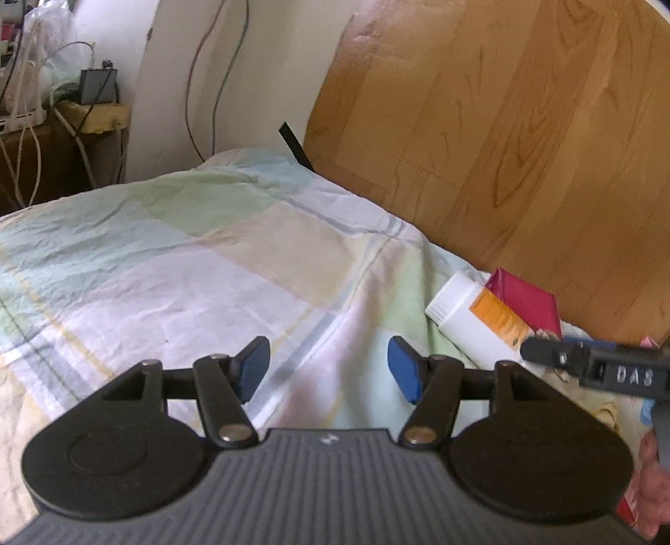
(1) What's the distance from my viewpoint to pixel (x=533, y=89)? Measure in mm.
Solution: ~262 mm
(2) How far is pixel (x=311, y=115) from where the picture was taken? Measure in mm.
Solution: ~392 mm
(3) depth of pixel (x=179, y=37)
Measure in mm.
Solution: ~320 mm
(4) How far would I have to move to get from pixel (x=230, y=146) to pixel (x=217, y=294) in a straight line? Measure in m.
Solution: ~0.351 m
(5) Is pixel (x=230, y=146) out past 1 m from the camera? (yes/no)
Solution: no
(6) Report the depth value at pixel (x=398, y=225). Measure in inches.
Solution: ~14.6 in
